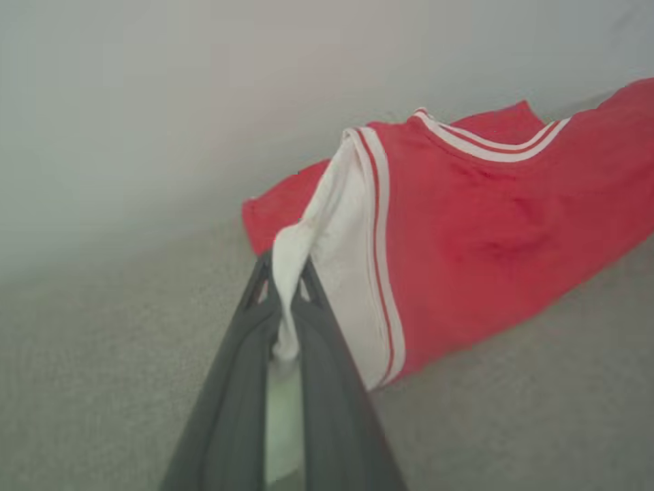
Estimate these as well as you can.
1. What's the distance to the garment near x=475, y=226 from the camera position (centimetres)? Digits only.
23.0
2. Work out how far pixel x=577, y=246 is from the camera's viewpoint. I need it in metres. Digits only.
0.230
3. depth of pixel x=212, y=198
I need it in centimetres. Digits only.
41.2
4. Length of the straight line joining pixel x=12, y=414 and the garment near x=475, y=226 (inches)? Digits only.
11.6
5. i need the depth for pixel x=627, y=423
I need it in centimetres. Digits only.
16.2
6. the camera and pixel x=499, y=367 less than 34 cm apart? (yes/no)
yes
